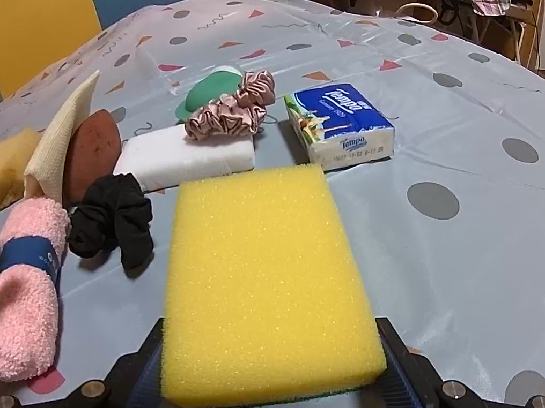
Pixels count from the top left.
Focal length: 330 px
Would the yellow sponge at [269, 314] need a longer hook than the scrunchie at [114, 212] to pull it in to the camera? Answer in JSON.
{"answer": "no"}
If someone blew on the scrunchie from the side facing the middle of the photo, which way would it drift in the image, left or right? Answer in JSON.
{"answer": "left"}
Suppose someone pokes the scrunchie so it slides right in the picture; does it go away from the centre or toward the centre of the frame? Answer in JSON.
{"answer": "toward the centre"}
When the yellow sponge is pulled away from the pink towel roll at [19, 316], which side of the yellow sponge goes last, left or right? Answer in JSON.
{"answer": "left"}
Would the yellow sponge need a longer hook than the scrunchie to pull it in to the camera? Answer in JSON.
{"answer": "no"}
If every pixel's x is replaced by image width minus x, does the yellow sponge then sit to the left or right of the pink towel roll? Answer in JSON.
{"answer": "left"}
